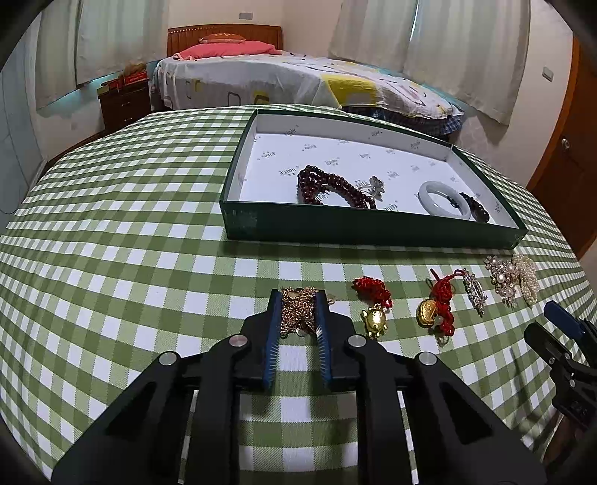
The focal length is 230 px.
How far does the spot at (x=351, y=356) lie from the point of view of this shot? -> Roughly 7.2cm.
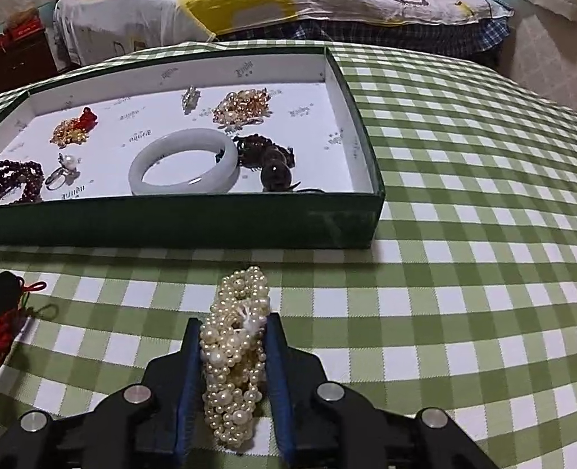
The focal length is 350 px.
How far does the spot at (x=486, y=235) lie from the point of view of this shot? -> Roughly 17.2cm.
